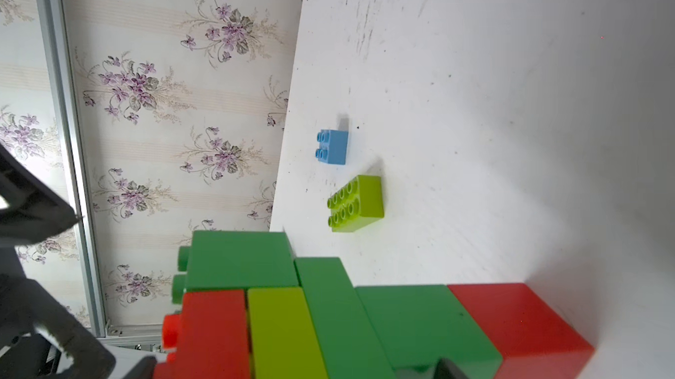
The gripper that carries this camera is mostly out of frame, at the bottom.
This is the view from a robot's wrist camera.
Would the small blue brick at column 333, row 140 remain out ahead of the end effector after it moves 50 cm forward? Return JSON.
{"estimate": false}
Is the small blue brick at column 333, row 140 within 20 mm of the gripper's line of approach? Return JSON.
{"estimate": false}
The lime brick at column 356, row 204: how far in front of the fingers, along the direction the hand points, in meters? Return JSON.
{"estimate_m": 0.157}
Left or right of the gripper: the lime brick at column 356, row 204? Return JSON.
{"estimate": "right"}
